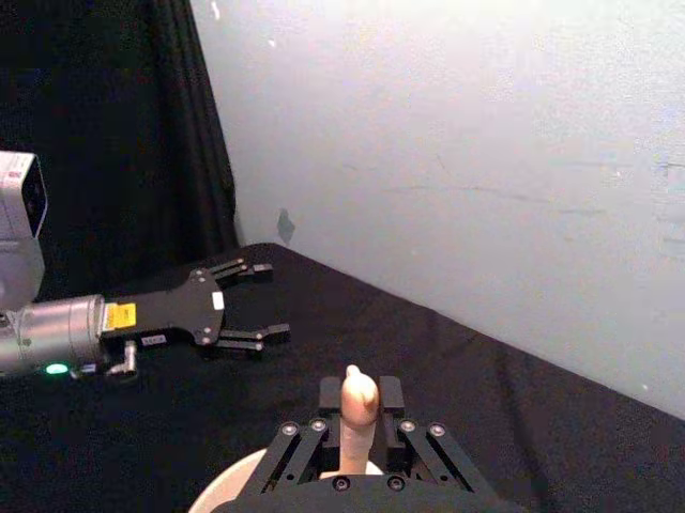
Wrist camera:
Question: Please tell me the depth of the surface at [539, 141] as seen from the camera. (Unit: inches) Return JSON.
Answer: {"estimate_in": 15.5}

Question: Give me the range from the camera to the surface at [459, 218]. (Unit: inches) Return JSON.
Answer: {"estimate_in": 19.5}

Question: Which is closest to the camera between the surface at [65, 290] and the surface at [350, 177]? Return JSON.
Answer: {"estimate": "surface at [350, 177]"}

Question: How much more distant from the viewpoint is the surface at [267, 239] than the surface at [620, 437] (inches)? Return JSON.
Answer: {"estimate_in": 21.9}

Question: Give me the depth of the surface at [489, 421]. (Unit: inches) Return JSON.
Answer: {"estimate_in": 15.0}

